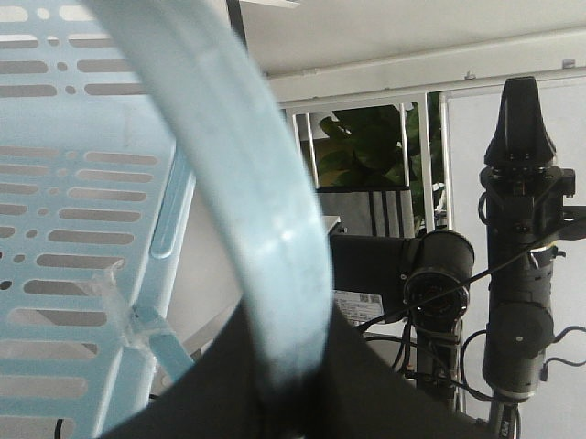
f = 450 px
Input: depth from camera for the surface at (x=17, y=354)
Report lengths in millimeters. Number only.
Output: 209
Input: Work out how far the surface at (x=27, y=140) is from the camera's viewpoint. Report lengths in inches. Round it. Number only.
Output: 13
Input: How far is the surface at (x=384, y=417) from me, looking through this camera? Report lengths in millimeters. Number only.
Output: 62
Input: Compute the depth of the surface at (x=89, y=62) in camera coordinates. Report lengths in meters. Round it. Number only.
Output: 0.30
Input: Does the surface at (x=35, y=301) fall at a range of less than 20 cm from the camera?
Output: No.
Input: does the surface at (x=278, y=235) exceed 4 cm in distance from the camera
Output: Yes.
